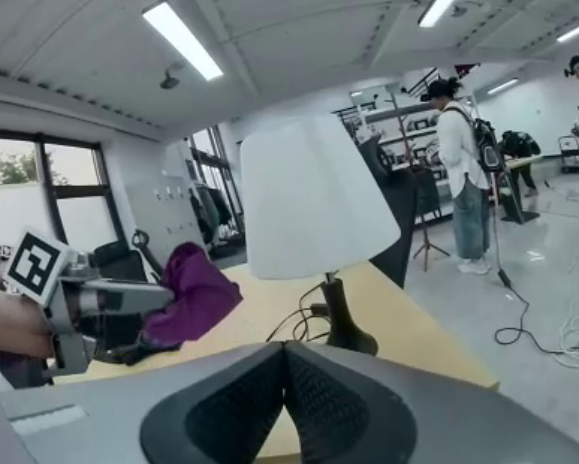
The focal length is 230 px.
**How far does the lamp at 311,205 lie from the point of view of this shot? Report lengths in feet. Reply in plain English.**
It's about 0.7 ft away.

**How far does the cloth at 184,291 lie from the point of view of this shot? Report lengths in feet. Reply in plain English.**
It's about 0.8 ft away.

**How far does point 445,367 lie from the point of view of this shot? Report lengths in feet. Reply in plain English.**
It's about 0.8 ft away.

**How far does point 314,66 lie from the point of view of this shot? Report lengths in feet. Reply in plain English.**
It's about 10.2 ft away.

